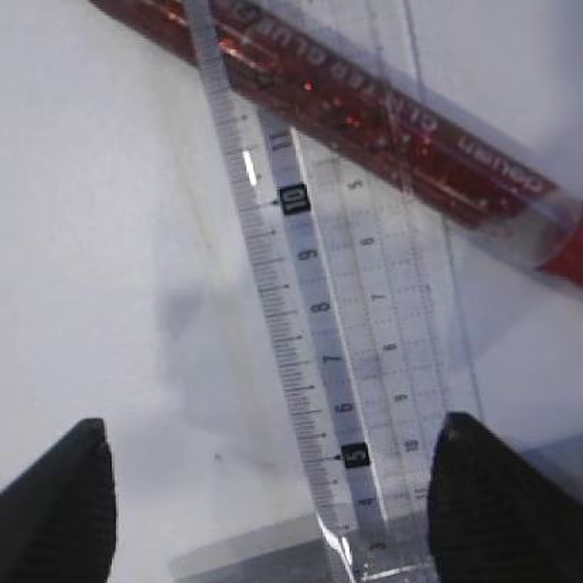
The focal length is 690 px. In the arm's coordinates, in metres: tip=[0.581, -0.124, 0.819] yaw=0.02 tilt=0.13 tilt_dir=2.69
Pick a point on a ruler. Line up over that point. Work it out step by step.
Ruler: at (337, 333)
Going straight down, the gripper lands at: (275, 402)
Error right in the image ≈ 0.011 m
Error up in the image ≈ 0.015 m
Image right, in the arm's axes = (cos(yaw), sin(yaw)) = (cos(0.02), sin(0.02)) = (1.000, 0.020)
Image up, in the arm's axes = (-sin(yaw), cos(yaw)) = (-0.020, 1.000)
Move = error right * image right + error up * image up = 0.011 * (1.000, 0.020) + 0.015 * (-0.020, 1.000) = (0.011, 0.015) m
Target = tip + move = (0.581, -0.124) + (0.011, 0.015) = (0.592, -0.109) m
Length of the move = sqrt(0.011^2 + 0.015^2) = 0.019 m
Already lined up (within 0.02 m)? 0.019 < 0.02, so yes
